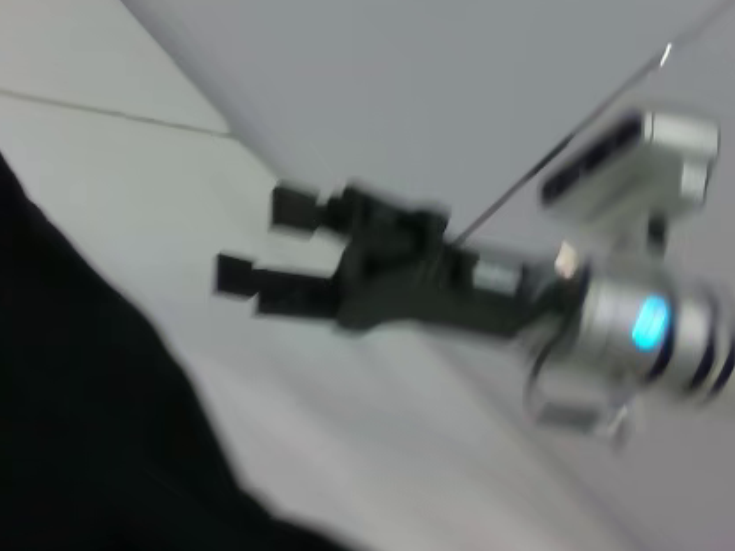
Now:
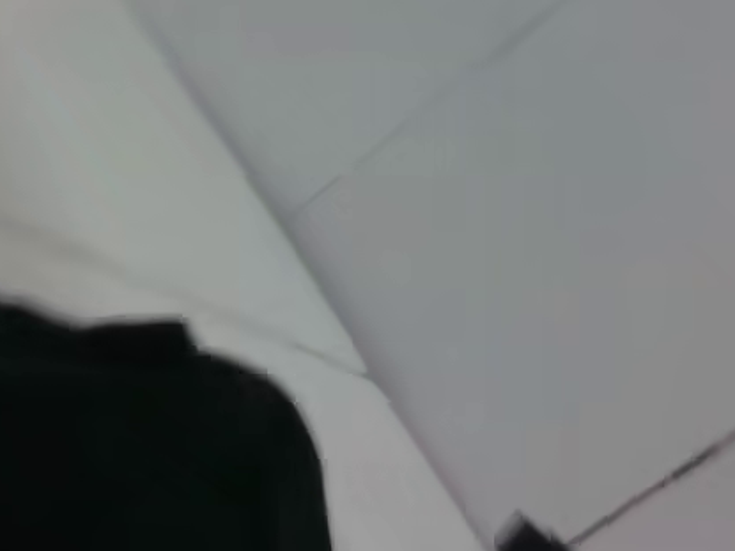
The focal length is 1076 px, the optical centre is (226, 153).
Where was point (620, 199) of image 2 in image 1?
out of view
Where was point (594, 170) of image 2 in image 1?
out of view
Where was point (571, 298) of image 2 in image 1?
[417, 24]
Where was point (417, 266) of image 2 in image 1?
[264, 17]
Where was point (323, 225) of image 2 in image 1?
out of view
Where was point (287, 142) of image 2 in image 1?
out of view
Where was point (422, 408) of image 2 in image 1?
[287, 156]
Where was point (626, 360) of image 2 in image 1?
[475, 76]
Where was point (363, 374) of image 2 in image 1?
[225, 134]
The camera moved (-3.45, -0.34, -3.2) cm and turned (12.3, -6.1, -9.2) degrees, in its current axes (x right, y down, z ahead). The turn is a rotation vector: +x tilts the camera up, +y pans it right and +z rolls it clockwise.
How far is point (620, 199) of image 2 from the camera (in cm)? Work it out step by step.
Same point in image 1: out of view, so can't triangulate
Estimated depth ~ 88.4 cm
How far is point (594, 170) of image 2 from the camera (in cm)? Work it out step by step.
Same point in image 1: out of view, so can't triangulate
Estimated depth ~ 89.8 cm
